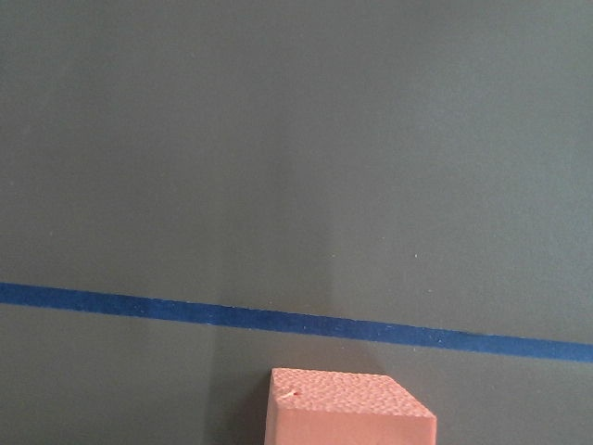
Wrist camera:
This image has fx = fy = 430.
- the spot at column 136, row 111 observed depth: 0.219 meters.
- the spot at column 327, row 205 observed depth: 0.223 meters.
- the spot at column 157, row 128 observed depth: 0.219 meters.
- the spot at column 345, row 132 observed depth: 0.228 meters.
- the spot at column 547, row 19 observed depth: 0.246 meters.
